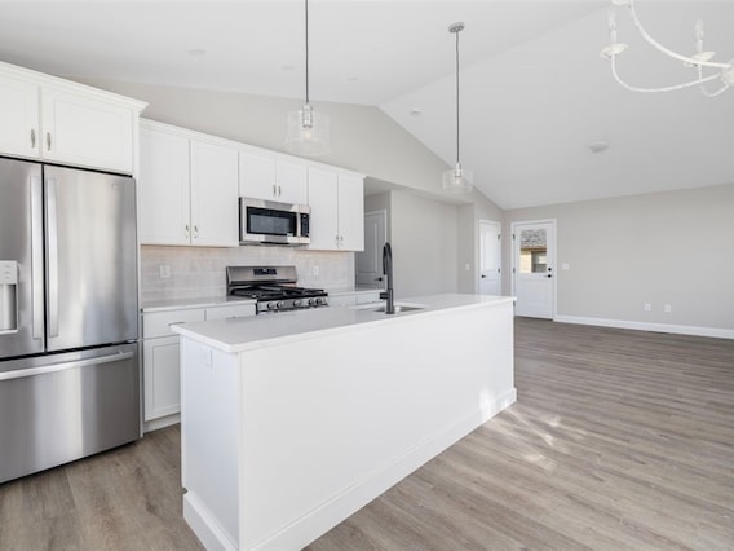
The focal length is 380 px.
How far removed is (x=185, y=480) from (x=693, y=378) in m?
4.64

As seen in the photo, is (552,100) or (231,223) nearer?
(231,223)

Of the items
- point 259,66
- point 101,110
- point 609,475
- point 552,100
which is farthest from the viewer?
point 552,100

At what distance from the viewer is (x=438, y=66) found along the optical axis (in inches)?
153

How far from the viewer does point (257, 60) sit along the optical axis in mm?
3087

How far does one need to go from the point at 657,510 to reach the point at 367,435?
148cm

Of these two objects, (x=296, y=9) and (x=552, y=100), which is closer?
(x=296, y=9)

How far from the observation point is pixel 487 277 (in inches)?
299

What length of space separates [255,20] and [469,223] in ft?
17.9

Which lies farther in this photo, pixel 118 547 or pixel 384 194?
pixel 384 194

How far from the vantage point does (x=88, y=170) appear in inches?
98.4

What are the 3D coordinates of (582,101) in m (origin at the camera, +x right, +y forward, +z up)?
(2.62, 4.47, 2.11)

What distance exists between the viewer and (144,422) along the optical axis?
2.80 m

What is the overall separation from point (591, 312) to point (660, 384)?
3.63 m

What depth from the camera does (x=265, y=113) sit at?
395 centimetres

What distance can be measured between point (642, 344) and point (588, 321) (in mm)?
1727

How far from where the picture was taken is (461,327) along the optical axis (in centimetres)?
266

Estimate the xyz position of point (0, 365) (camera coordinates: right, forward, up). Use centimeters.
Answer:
(-200, 215, -49)

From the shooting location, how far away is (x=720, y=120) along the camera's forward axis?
4.36 metres

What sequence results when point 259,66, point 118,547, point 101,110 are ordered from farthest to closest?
point 259,66, point 101,110, point 118,547

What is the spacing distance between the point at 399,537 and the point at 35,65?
145 inches

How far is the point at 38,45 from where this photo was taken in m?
2.44

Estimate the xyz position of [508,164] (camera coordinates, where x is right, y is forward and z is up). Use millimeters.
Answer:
(2395, 6258, 1863)
